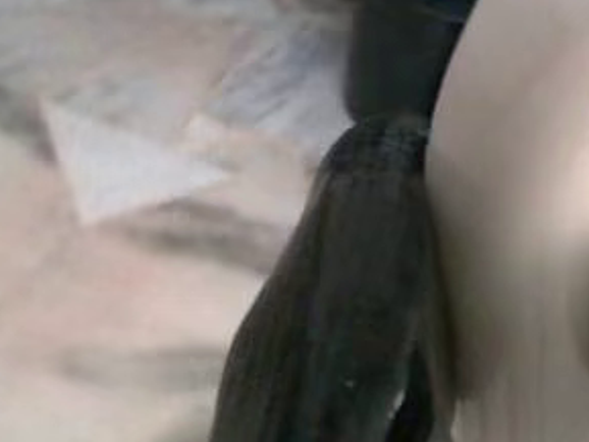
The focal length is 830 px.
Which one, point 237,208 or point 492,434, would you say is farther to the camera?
point 237,208

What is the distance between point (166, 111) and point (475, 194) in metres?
1.088

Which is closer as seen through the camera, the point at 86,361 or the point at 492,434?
the point at 492,434

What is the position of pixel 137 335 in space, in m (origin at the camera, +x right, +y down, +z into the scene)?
(-0.160, 0.116, 0.903)

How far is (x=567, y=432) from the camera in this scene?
0.269ft

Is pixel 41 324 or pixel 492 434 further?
pixel 41 324

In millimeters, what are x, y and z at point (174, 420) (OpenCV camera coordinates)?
(-113, 191, 848)

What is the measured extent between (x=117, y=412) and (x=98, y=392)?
0.030 meters

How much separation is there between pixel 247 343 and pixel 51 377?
2.775 ft

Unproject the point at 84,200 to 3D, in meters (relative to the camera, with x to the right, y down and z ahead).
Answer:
(-0.243, -0.027, 1.009)

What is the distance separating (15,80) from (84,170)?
7.59 inches

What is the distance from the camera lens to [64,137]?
3.514ft

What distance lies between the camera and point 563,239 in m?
0.065

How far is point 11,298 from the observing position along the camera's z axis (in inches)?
36.19

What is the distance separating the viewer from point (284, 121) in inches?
44.89

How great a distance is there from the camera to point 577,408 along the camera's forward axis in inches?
3.15

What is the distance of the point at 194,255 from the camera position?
972 mm

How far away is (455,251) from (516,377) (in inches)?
0.59

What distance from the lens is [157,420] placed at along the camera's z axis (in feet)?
2.779

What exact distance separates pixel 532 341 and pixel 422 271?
15 millimetres

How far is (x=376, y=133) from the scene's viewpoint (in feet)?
0.261
